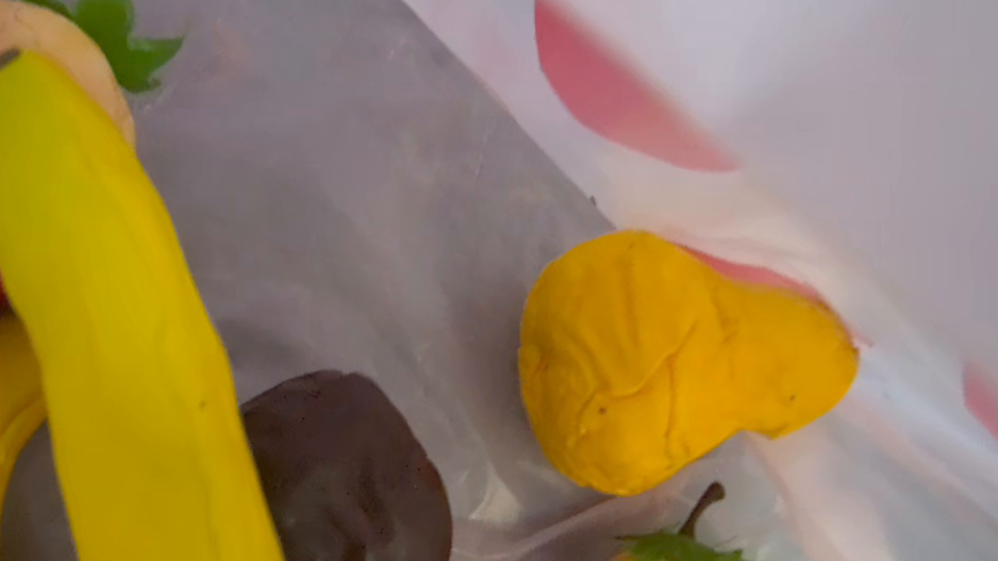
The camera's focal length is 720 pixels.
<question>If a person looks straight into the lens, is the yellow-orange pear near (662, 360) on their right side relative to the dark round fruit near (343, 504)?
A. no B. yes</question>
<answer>A</answer>
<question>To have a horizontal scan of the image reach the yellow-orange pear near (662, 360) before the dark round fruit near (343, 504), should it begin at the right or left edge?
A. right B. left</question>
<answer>A</answer>
